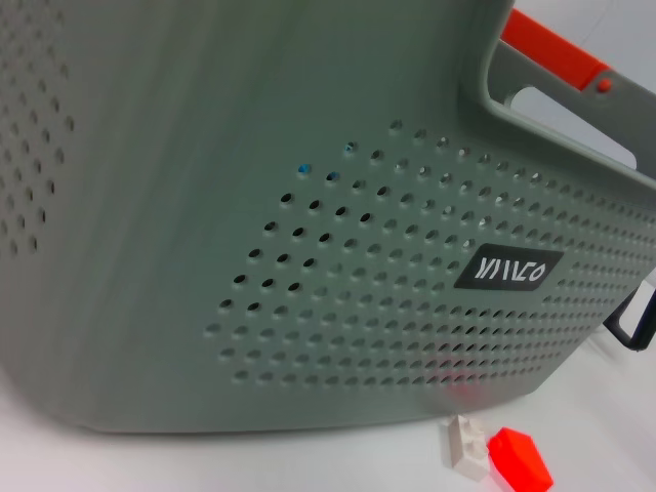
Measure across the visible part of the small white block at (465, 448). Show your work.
True size ≈ 1.9 cm
Endpoints: (450, 450), (486, 446)
Size in pixels = √((486 - 450)² + (450 - 446)²) = 36 px
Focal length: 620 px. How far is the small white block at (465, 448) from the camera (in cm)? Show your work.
Depth = focal length · true size / size in pixels = 620 · 1.9 / 36 = 32.7 cm
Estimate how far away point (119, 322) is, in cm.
18.2
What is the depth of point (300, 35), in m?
0.144
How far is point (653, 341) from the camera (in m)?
0.662
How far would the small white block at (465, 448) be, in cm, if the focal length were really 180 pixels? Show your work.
Depth = focal length · true size / size in pixels = 180 · 1.9 / 36 = 9.5 cm
